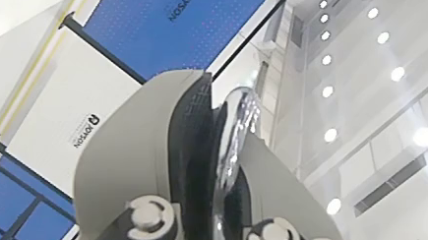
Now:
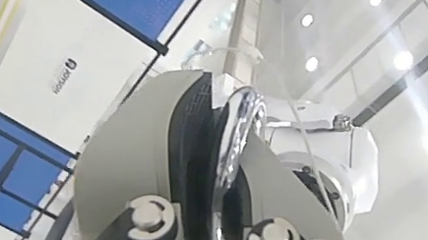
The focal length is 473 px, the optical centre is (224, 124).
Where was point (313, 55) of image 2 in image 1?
[332, 126]
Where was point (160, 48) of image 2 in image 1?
hidden
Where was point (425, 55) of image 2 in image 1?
out of view
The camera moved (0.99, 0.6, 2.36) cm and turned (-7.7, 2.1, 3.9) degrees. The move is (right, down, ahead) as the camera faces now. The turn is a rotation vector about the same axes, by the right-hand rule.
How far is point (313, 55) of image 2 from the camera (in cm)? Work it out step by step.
Same point in image 1: (332, 126)
Lens distortion: small
Corrected for the turn = (332, 126) rotated by (7.7, -2.1, -3.9) degrees = (313, 56)
Disparity in y = 56 - 55 = 1 px, too small to triangulate
Depth by eye ~ 971.9 cm
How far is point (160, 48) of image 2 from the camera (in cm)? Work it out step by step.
Same point in image 1: hidden, so can't triangulate
Depth by eye ~ 418.7 cm
